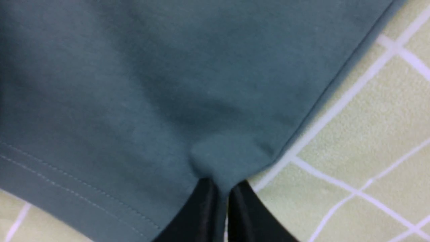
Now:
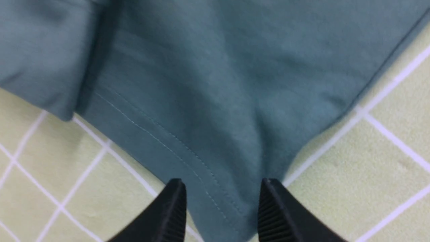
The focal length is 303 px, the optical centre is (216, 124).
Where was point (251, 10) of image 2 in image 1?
[169, 53]
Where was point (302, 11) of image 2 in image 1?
[226, 53]
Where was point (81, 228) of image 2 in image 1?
out of view
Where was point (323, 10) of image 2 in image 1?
[248, 50]
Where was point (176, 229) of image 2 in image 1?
on the gripper
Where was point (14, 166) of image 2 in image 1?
out of view
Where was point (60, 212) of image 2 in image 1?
out of view
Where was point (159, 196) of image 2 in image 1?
on the gripper
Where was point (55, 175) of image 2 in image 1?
out of view
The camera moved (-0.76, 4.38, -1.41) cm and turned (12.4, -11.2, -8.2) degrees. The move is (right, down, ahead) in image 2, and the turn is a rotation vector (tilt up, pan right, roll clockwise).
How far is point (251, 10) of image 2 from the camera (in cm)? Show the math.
Same point in image 1: (169, 53)
Lens distortion: small
With the camera's turn undone = (169, 53) rotated by (-12.4, 11.2, 8.2) degrees = (235, 119)
Parallax in y = 119 − 10 = 109 px
Pixels from centre = 119 − 124 = -5 px
Depth = (focal length × move down − pixels from centre × move ahead) / parallax = (303 × 4.38 − (-5) × (-1.41)) / 109 = (1327.14 − 7.05) / 109 = 1320.09 / 109 = 12.1 cm
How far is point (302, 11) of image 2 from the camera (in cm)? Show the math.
Same point in image 1: (226, 53)
Lens distortion: small
With the camera's turn undone = (226, 53) rotated by (-12.4, 11.2, 8.2) degrees = (291, 125)
Parallax in y = 125 − 11 = 114 px
Pixels from centre = 125 − 124 = 1 px
Depth = (focal length × move down − pixels from centre × move ahead) / parallax = (303 × 4.38 − 1 × (-1.41)) / 114 = (1327.14 − (-1.41)) / 114 = 1328.55 / 114 = 11.7 cm
